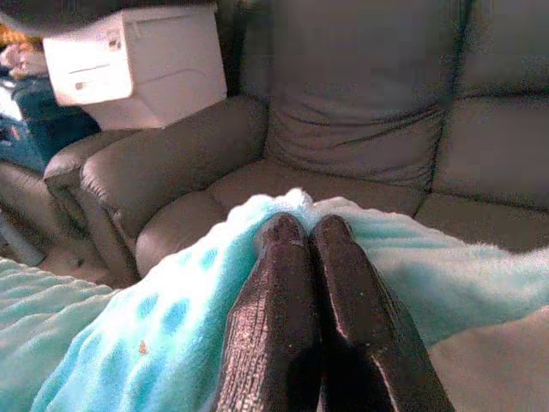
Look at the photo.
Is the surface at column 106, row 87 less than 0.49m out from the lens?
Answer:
no
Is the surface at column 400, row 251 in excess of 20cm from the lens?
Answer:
no
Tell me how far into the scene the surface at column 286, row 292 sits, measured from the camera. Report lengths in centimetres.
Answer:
6.4cm
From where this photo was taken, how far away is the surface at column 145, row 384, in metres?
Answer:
0.085m
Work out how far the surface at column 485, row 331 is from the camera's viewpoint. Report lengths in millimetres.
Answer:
88mm
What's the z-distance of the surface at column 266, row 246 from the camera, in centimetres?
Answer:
8.3cm
